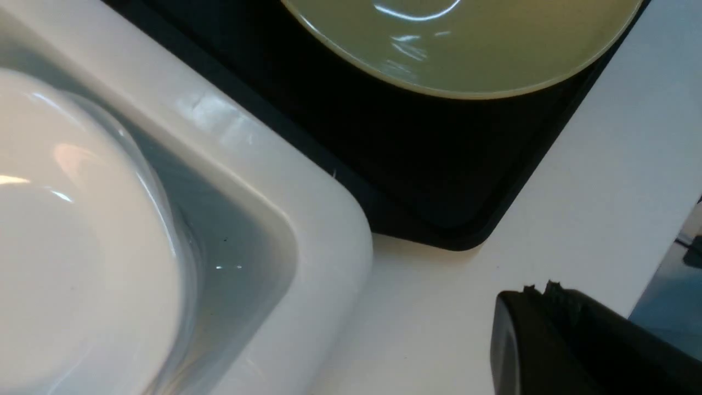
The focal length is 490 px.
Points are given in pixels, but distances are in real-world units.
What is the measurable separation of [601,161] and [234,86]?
239 mm

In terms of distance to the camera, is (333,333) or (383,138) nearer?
(333,333)

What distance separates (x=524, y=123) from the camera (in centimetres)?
31.1

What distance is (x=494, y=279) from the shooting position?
30.1cm

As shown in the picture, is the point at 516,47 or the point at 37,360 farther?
the point at 516,47

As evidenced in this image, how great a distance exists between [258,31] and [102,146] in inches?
6.69

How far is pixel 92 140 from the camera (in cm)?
15.2

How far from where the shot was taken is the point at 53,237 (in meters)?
0.161

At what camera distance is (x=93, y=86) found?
0.152 metres

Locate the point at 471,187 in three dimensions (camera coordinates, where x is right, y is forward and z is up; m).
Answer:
(0.071, 0.298, 0.009)

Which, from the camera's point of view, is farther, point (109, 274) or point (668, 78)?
point (668, 78)

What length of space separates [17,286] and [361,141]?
0.185m

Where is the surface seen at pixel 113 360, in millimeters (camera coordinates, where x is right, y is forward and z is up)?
(-74, 153, -48)

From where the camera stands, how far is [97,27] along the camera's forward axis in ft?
0.481

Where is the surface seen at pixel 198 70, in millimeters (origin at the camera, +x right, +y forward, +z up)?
(-85, 274, 74)

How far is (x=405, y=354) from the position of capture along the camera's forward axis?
0.284 metres

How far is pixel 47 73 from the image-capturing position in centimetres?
16.5

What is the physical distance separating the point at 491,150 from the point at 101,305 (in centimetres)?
22.9

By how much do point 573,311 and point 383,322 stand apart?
0.633 feet

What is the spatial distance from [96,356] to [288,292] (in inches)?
2.64

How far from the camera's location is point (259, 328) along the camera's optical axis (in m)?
0.140
